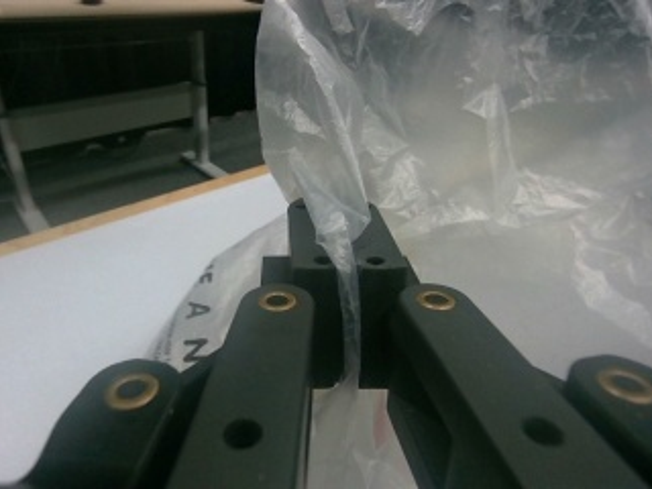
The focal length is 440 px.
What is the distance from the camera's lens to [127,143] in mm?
2157

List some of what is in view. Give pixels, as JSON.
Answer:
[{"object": "film", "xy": [502, 133]}]

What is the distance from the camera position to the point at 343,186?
11.4cm

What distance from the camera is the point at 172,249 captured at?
420 millimetres

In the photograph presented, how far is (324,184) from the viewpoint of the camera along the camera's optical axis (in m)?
0.117

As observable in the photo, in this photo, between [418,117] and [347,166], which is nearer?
[347,166]

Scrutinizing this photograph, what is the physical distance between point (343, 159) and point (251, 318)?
58 millimetres

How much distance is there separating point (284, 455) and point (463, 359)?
0.030 m

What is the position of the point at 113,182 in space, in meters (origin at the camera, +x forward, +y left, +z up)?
(1.858, 0.922, 0.269)

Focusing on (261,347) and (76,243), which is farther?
(76,243)

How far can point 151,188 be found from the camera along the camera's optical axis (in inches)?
73.12

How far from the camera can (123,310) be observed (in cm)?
34.4

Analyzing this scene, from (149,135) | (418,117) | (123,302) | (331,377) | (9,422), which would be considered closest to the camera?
(331,377)

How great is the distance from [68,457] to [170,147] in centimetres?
236.1

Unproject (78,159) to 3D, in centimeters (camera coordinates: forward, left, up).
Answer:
(199.3, 115.7, 39.6)

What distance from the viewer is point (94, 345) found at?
1.019 feet

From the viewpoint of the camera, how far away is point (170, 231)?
447 mm
